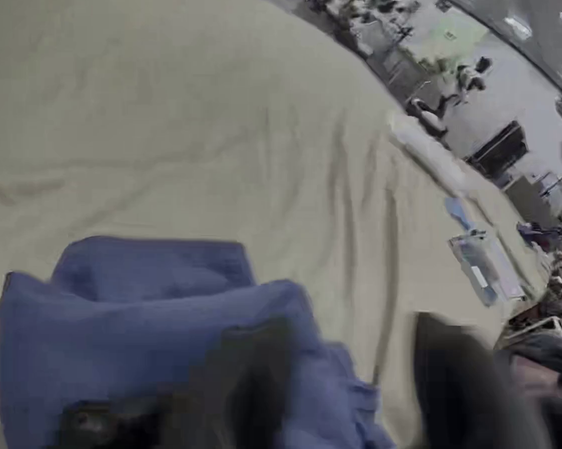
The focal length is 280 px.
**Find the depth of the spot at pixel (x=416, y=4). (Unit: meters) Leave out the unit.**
4.075

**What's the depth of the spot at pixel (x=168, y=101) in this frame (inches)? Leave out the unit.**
10.6

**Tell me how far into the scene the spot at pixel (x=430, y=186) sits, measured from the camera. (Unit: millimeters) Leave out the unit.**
575

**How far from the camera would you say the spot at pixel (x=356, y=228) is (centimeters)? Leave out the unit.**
33.3

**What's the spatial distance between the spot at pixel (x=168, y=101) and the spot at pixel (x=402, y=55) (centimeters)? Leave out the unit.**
464.5

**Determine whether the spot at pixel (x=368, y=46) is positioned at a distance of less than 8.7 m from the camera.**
yes

